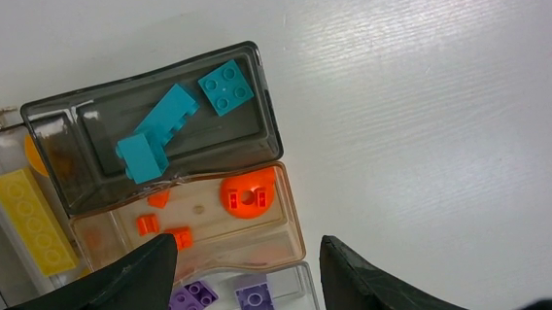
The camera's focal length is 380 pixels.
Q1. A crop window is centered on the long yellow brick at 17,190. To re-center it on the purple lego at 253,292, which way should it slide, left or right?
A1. right

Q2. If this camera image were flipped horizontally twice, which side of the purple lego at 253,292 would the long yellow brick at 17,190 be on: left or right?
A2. left

